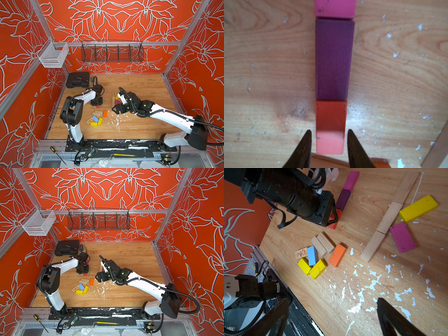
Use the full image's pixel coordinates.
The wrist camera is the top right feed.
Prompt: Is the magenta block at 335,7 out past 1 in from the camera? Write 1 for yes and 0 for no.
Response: 1

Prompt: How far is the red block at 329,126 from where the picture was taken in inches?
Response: 3.5

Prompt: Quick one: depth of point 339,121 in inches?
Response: 3.5

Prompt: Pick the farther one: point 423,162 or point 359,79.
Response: point 423,162

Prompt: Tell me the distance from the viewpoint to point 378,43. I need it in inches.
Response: 3.5

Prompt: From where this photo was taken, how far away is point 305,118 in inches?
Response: 4.2

